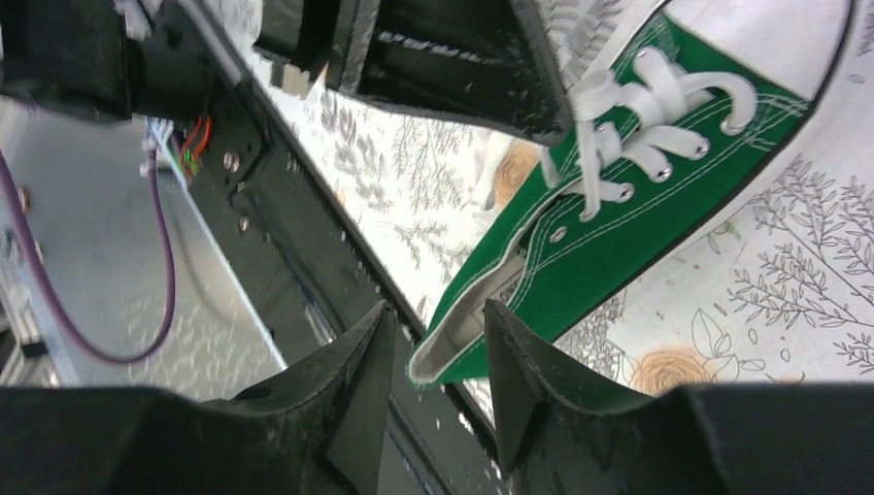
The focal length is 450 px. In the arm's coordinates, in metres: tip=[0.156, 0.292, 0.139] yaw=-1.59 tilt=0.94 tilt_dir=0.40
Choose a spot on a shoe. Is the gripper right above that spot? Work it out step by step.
Shoe: at (708, 92)
Where the gripper would land: (519, 283)
Error right in the image ~ 0.079 m
Error up in the image ~ 0.084 m
Image right, in the arm's axes = (cos(yaw), sin(yaw)) = (cos(-1.59), sin(-1.59)) = (-0.019, -1.000)
Image up, in the arm's axes = (-sin(yaw), cos(yaw)) = (1.000, -0.019)
Move = error right * image right + error up * image up = 0.079 * (-0.019, -1.000) + 0.084 * (1.000, -0.019) = (0.082, -0.081) m
Goal = tip + move = (0.156, 0.292) + (0.082, -0.081) = (0.238, 0.211) m
Length of the move = sqrt(0.082**2 + (-0.081)**2) = 0.115 m
Lined up (within 0.02 m)? 0.115 >= 0.02, so no
